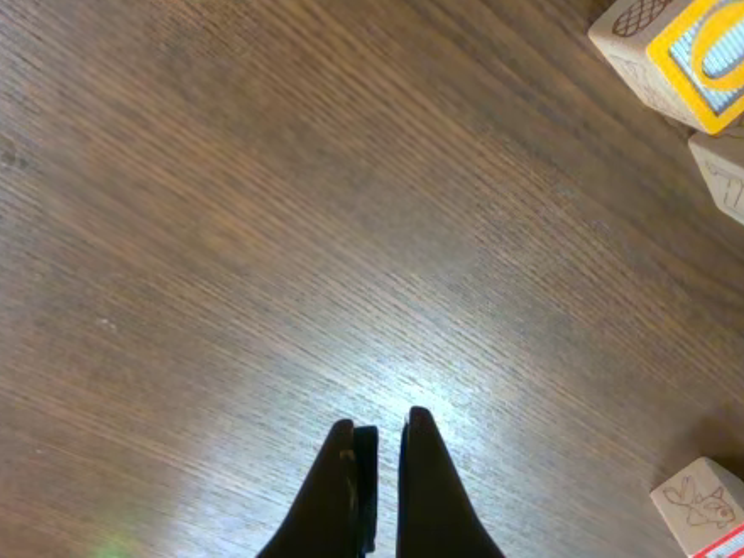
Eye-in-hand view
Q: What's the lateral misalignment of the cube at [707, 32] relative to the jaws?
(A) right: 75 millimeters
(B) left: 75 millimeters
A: A
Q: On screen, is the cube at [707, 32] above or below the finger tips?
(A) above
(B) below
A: A
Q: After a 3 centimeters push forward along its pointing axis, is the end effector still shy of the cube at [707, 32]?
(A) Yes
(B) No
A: A
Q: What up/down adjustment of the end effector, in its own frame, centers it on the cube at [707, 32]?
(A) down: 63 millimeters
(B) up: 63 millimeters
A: B
